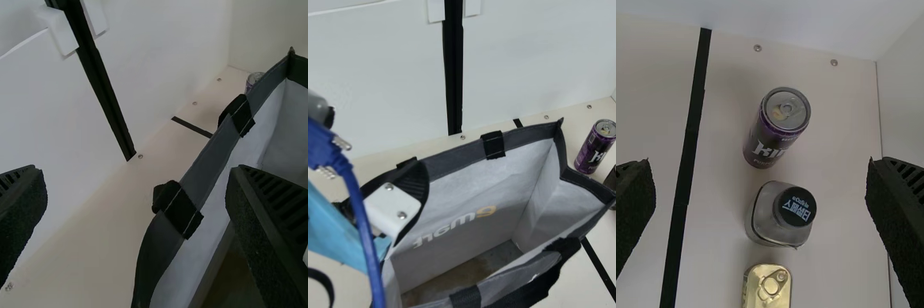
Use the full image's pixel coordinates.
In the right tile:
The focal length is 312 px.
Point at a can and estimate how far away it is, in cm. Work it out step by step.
Position in the image: (776, 128)
Edges: (756, 120), (798, 137)
Span in pixels = sqrt((798 - 756)^2 + (137 - 120)^2) = 45 px
Physical span ≈ 5.1 cm
Distance = focal length * physical span / span in pixels = 312 * 5.1 / 45 = 35.4 cm
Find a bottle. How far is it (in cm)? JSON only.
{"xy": [781, 215], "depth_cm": 28.7}
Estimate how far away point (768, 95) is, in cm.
33.9
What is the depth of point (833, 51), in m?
0.57
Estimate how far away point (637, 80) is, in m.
0.46
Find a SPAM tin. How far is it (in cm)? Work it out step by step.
Position in the image: (766, 302)
Edges: (742, 299), (790, 302)
Span in pixels = sqrt((790 - 742)^2 + (302 - 299)^2) = 48 px
Physical span ≈ 5.9 cm
Distance = focal length * physical span / span in pixels = 312 * 5.9 / 48 = 38.4 cm
